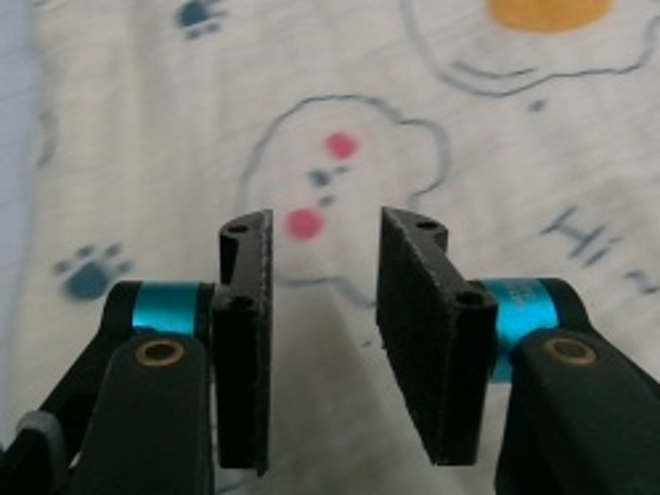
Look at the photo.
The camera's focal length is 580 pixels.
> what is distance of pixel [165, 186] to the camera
It's about 5.6 in away.
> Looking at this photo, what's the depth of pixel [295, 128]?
About 5.9 in.
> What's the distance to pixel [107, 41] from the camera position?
Estimated at 6.7 in.
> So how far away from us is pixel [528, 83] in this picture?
6.0 in, roughly.
